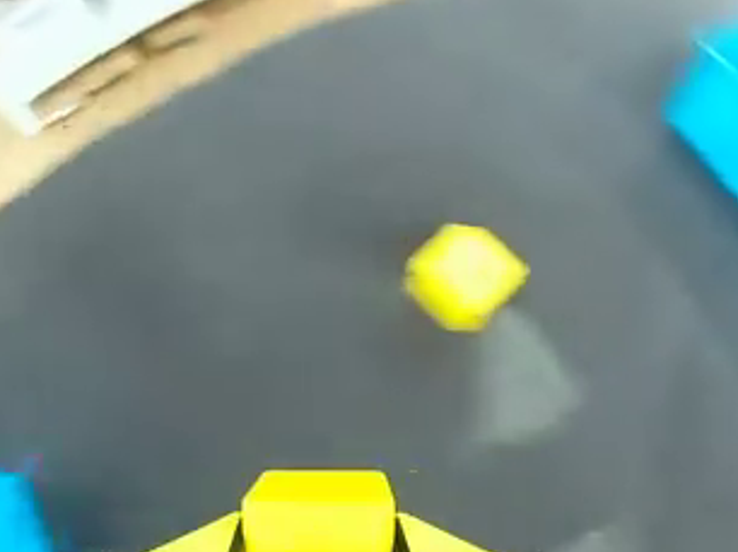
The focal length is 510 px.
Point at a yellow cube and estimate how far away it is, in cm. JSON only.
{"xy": [464, 271], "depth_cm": 20.8}
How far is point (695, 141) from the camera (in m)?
0.240
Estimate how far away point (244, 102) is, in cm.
28.2
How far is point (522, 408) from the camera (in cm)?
21.9
